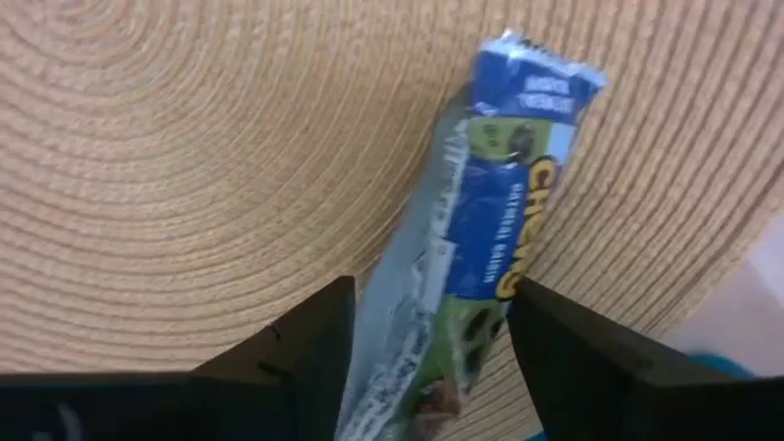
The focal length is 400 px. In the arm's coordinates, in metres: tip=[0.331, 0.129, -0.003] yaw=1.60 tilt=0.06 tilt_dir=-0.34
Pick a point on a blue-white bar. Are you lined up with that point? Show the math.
Blue-white bar: at (491, 265)
Where the gripper would land: (432, 291)
Error right in the picture ≈ 0.010 m
Error up in the picture ≈ 0.022 m
Picture right, in the arm's axes = (cos(yaw), sin(yaw)) = (cos(1.60), sin(1.60)) = (-0.029, 1.000)
Picture up, in the arm's axes = (-sin(yaw), cos(yaw)) = (-1.000, -0.029)
Move = error right × picture right + error up × picture up = 0.010 × (-0.029, 1.000) + 0.022 × (-1.000, -0.029) = (-0.022, 0.009) m
Goal = tip + move = (0.331, 0.129) + (-0.022, 0.009) = (0.309, 0.138) m
Length of the move = √((-0.022)² + 0.009²) = 0.024 m
Lined up (within 0.02 m)? 0.024 ≥ 0.02, so no
